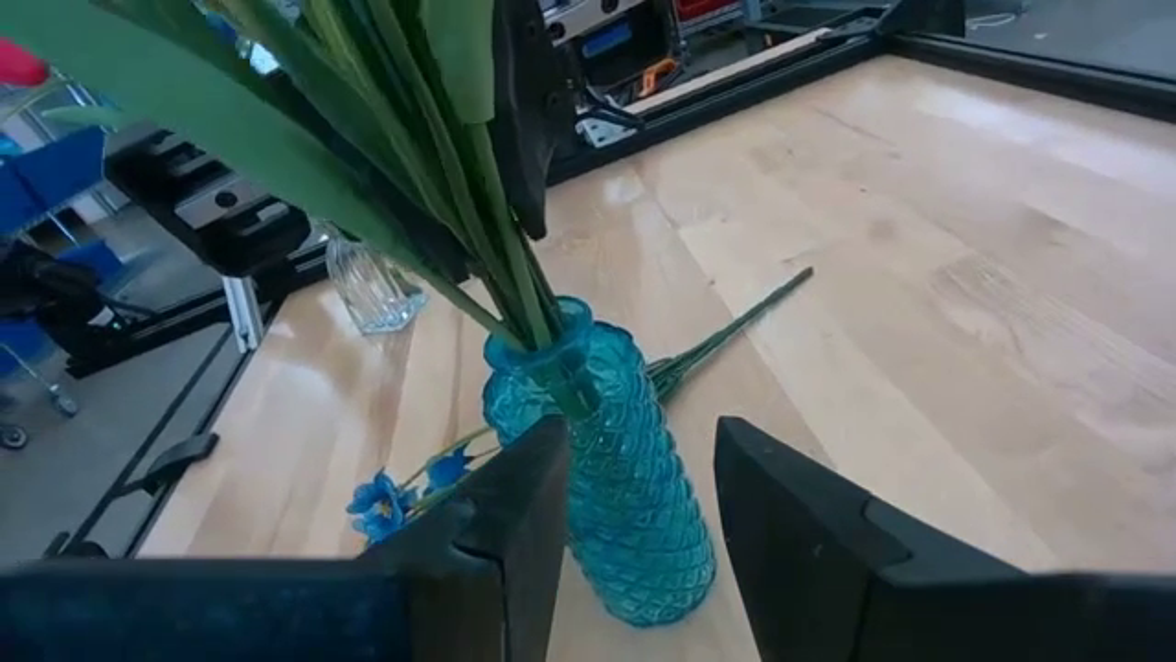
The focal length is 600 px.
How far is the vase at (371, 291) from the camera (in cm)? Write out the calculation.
True span ≈ 9.1 cm
Edges: (326, 249), (407, 325)
Span in pixels = √((407 - 326)² + (325 - 249)²) = 111 px
Depth = focal length × true span / span in pixels = 600 × 9.1 / 111 = 49.2 cm
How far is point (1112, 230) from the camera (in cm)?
31.3
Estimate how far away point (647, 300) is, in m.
0.41
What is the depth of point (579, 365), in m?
0.16
